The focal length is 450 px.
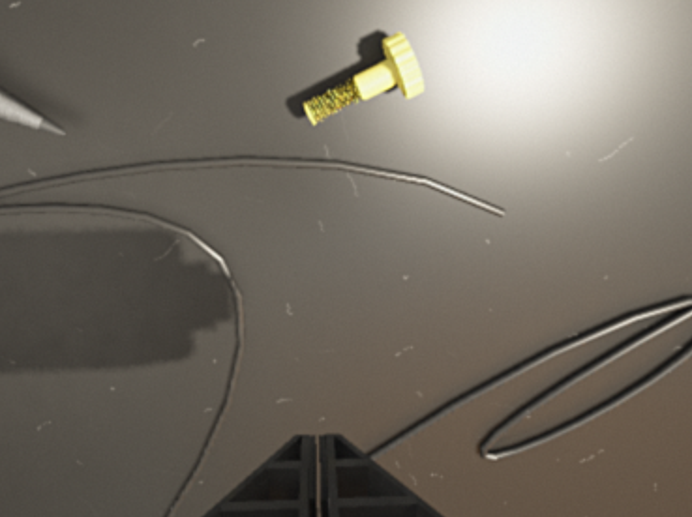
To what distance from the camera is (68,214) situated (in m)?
0.163

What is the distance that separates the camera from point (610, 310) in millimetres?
206

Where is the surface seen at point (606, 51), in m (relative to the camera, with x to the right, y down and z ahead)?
(0.087, -0.070, 0.153)

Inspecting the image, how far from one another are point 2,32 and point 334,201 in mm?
118

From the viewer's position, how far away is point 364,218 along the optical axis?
17.4cm

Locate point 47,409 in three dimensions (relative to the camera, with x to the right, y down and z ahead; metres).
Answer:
(-0.139, 0.070, 0.206)

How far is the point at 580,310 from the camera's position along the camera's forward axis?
20.5 centimetres

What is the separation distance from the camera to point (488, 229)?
18.1cm

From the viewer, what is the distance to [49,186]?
6.06 inches

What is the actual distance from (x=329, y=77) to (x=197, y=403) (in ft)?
0.518

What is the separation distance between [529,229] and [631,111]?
0.054 meters

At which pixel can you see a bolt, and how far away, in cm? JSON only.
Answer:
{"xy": [374, 79], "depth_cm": 13.8}

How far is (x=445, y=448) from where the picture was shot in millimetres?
241

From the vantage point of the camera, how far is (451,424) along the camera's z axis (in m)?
0.233
